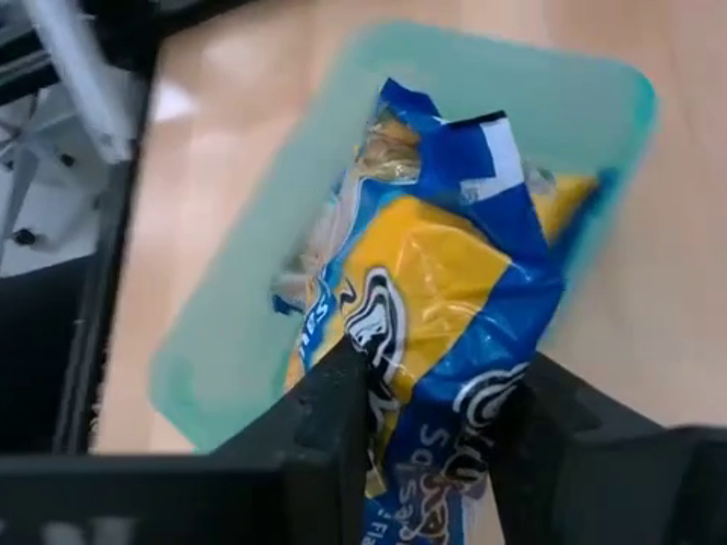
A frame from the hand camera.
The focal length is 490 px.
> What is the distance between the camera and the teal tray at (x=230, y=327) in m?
0.278
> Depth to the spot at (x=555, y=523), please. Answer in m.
0.061
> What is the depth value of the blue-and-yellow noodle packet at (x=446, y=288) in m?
0.082
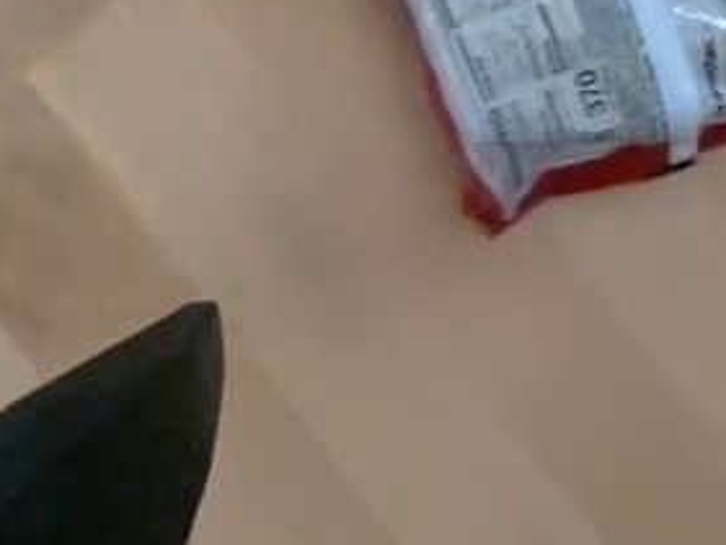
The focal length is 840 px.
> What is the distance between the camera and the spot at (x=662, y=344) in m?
0.261
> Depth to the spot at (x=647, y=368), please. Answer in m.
0.261
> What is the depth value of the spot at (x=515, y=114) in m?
0.221
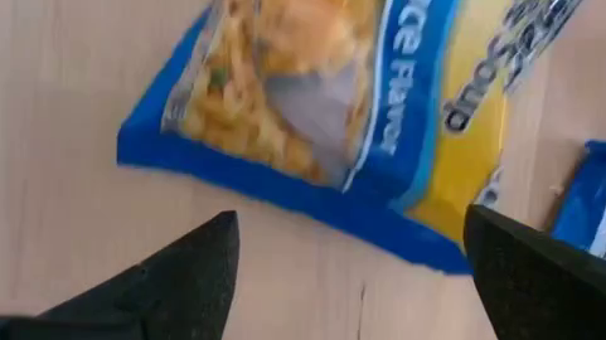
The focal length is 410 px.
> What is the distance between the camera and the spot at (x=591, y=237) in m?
0.167
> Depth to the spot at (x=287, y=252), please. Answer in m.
0.145
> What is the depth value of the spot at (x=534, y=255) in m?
0.075
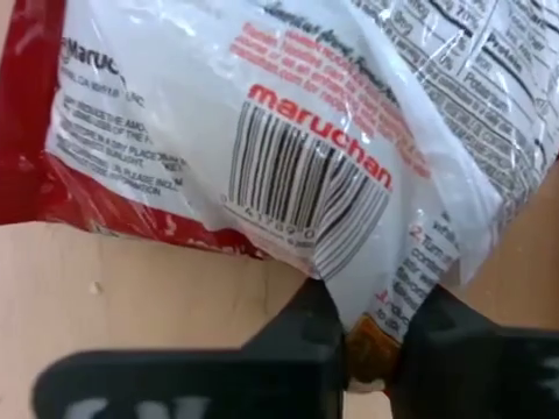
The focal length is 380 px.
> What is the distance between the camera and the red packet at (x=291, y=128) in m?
0.070
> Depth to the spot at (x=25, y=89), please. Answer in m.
0.084
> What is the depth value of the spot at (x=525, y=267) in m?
0.112
